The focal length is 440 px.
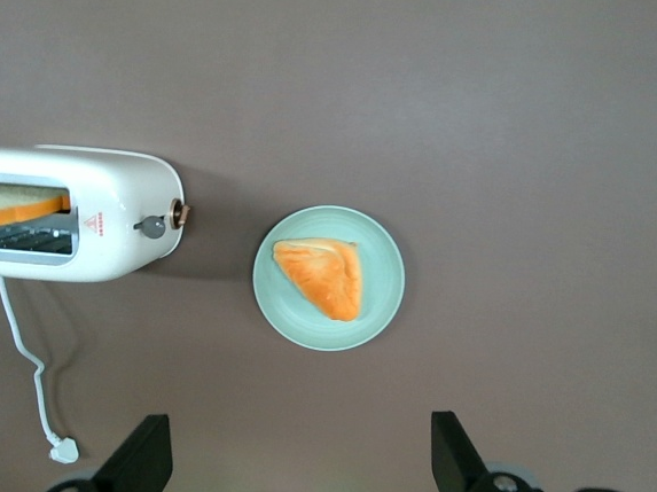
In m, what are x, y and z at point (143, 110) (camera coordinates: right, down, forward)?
(-0.236, -0.173, 0.569)

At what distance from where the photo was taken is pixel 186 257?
60.6 centimetres

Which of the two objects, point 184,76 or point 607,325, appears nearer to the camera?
point 184,76

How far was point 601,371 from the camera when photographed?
613 mm

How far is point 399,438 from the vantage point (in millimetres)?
648

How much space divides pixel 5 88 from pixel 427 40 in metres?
0.538

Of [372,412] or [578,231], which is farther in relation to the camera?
[372,412]

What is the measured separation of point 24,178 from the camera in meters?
0.430

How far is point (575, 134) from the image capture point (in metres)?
0.550

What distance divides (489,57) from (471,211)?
0.616ft

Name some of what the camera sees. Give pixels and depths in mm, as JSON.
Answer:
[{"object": "button", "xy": [150, 226], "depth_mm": 452}, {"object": "red triangle sticker", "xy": [93, 223], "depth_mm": 434}, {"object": "triangular pastry", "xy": [321, 278], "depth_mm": 553}]

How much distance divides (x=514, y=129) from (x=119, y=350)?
62.0 cm

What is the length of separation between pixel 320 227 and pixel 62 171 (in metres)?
0.295

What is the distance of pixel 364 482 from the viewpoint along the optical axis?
0.666 meters

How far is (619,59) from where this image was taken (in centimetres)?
53.0

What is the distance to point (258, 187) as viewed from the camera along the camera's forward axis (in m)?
0.582

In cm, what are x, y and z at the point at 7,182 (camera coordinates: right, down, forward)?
(-31.9, -6.3, 43.9)
